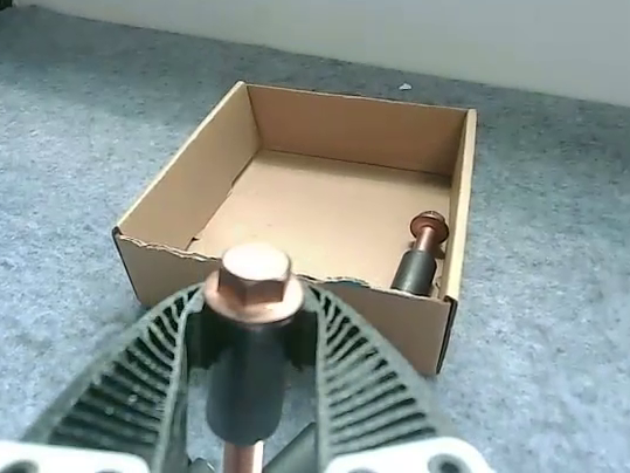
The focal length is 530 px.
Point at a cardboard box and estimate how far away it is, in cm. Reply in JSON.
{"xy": [317, 175], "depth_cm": 34.9}
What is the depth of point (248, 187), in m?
0.343
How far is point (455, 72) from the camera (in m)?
0.448
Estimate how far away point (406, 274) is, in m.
0.255
